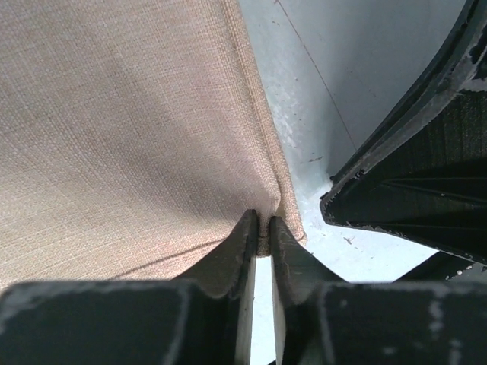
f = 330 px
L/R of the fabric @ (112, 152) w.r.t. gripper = left
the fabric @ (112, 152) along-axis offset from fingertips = 0.008m
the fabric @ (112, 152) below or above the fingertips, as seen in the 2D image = above
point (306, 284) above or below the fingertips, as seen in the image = below
